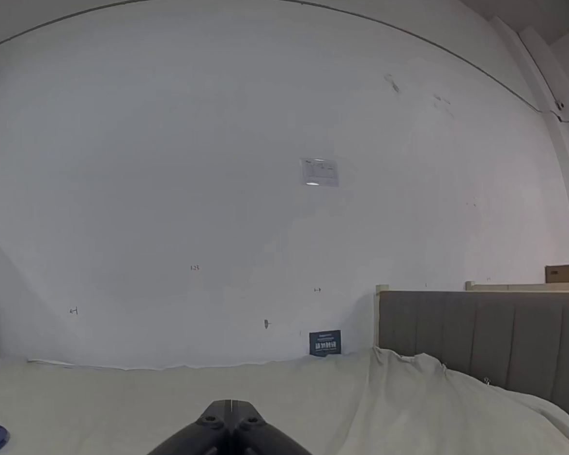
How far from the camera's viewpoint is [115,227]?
118.6 cm

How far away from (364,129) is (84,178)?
166.9cm

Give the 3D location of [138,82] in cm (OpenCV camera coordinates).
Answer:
(-82.2, -93.2, 139.0)

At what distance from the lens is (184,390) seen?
0.751 m

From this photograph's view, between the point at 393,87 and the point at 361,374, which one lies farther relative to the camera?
the point at 393,87

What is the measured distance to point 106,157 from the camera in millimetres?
1250

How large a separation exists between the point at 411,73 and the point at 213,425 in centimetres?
267.6

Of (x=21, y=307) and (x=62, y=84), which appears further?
(x=62, y=84)

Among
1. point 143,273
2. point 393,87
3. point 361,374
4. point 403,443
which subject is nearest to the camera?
point 403,443

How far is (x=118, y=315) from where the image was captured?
1092mm

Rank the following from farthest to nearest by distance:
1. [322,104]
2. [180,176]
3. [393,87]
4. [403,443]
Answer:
[393,87], [322,104], [180,176], [403,443]

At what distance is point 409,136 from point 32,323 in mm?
2602

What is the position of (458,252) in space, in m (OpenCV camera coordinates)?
(1.237, 0.116, 1.723)

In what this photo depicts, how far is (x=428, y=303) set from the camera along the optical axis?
978 millimetres

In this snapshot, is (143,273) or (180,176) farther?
(180,176)

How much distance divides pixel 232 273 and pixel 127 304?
0.535 meters

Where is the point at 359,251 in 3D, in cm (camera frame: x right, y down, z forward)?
(41.5, 12.3, 149.1)

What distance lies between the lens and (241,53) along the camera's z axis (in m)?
1.605

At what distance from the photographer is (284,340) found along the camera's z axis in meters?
1.276

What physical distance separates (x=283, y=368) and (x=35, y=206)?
5.090ft

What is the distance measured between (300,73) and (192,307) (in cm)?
157.6

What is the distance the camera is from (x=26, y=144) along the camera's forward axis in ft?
3.729

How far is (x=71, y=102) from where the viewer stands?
126.2 cm
